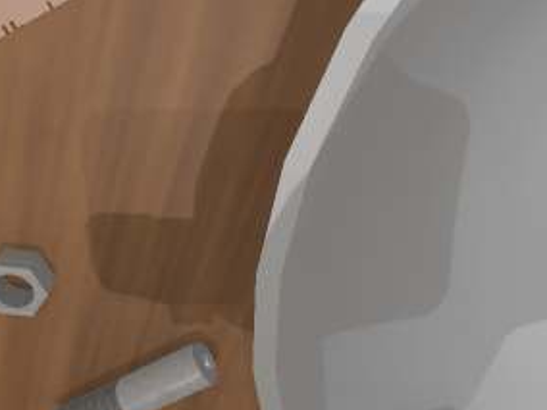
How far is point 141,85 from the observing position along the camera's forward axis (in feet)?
0.416

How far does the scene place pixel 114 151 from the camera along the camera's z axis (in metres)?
0.133

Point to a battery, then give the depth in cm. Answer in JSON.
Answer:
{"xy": [131, 395], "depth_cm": 15.3}

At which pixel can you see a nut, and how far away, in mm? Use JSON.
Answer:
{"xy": [10, 293], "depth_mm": 146}

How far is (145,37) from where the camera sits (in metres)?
0.122

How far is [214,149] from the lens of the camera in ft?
0.437

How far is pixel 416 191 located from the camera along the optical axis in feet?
0.399

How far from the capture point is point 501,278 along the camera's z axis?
0.142 metres

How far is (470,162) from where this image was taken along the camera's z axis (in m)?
0.128
